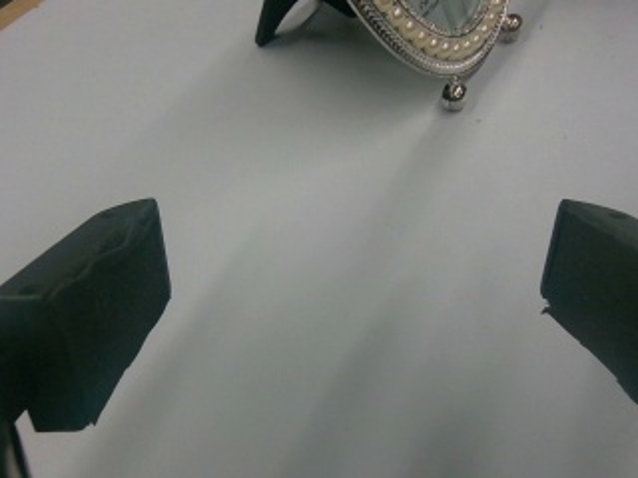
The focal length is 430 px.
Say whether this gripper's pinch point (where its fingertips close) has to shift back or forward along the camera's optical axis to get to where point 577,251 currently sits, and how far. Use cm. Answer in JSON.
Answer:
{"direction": "back", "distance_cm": 3.0}

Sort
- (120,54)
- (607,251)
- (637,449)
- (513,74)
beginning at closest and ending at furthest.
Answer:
(607,251) < (637,449) < (513,74) < (120,54)

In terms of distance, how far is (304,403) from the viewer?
134mm

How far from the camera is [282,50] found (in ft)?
0.82

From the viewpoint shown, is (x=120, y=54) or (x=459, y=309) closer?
(x=459, y=309)

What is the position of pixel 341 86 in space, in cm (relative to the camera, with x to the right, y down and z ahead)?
(1.2, -7.8, 22.1)

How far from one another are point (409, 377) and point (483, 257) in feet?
0.17

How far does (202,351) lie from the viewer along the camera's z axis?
0.15 m

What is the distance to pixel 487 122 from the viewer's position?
0.19 meters

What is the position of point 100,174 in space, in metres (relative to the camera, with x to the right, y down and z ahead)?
(-0.108, -0.032, 0.214)

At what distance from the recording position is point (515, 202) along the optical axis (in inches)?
6.38

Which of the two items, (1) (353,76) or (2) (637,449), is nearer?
(2) (637,449)

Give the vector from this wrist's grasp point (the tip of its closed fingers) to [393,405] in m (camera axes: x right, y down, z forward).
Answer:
(0.010, 0.043, 0.016)

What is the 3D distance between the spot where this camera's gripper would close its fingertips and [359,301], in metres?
0.04

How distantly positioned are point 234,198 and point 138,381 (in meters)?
0.08

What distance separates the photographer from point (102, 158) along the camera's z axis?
0.22 m

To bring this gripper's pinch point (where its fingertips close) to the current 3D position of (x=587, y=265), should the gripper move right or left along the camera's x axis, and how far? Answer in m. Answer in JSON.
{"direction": "right", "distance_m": 0.038}

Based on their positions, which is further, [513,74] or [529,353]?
[513,74]

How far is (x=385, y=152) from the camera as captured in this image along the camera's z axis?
0.19 m

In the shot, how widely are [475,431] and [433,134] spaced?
12.2 centimetres

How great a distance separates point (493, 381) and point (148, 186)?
166 millimetres

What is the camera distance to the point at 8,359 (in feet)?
0.20

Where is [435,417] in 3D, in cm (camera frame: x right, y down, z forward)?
(3.4, 5.2, 12.5)

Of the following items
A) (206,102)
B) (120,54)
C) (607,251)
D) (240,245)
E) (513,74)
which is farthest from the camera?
(120,54)

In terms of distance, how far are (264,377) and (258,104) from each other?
0.468 ft

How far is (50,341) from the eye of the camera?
0.205ft

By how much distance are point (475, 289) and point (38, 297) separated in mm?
126
